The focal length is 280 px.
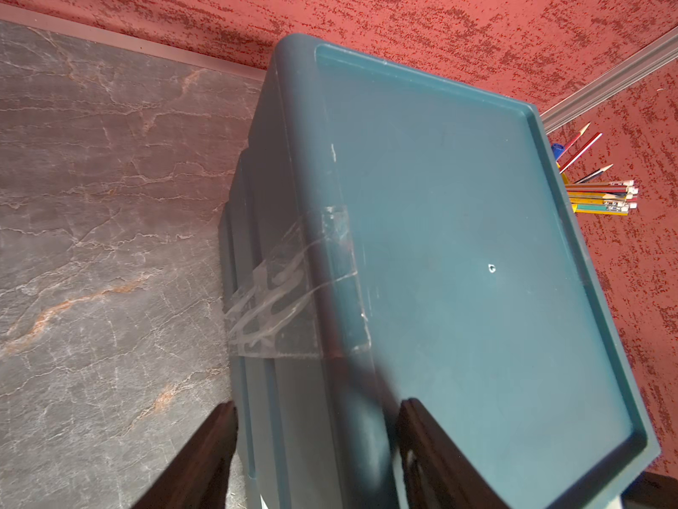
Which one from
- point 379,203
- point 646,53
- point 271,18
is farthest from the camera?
point 646,53

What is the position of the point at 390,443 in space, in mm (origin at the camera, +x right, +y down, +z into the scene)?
(16, 56, 92)

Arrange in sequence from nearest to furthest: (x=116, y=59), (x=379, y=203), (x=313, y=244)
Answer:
(x=313, y=244) < (x=379, y=203) < (x=116, y=59)

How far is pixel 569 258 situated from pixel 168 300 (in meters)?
0.315

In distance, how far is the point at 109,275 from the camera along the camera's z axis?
0.244 metres

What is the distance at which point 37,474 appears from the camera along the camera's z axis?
0.635 ft

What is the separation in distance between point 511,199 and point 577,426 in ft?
0.364

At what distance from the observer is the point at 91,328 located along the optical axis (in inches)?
9.00

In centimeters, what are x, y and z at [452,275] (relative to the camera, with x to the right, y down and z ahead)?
(5.0, 0.9, 13.2)

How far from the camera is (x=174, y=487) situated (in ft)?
0.194

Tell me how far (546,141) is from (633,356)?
619 mm

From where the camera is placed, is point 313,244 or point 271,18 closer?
point 313,244

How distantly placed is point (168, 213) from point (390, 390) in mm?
277

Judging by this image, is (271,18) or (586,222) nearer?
(271,18)

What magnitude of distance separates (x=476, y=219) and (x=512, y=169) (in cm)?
5.4

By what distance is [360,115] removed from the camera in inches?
5.07

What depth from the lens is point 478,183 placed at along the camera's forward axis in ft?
0.526

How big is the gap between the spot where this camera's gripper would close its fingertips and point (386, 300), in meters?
0.044

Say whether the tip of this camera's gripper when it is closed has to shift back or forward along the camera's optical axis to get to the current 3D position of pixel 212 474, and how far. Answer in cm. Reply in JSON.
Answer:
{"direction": "back", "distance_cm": 2.4}

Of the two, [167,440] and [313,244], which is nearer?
[313,244]

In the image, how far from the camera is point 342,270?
97 mm

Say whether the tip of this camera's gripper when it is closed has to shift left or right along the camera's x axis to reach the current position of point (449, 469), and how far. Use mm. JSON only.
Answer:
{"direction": "right", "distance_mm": 33}

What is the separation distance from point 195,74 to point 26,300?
0.280 metres

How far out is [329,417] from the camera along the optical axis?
0.089 m

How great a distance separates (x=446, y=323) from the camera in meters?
0.122

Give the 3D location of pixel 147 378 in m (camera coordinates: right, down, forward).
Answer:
(-0.169, 0.102, 0.239)

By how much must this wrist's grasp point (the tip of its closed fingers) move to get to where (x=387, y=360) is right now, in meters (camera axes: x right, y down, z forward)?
(0.024, -0.015, 0.007)
